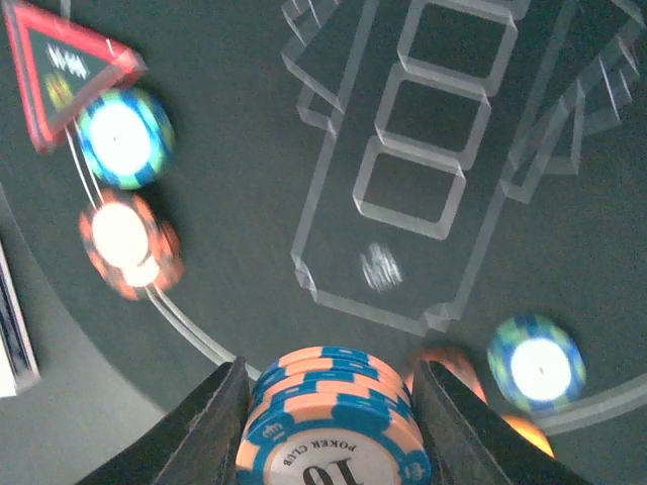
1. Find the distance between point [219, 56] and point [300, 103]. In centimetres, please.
4.6 cm
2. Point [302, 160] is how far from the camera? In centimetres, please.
19.4 cm
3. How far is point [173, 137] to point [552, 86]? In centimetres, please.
18.1 cm
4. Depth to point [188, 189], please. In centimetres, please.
20.1 cm
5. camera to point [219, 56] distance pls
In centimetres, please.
19.0 cm
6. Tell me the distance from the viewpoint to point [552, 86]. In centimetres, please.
18.0 cm
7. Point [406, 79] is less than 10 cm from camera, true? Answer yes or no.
No
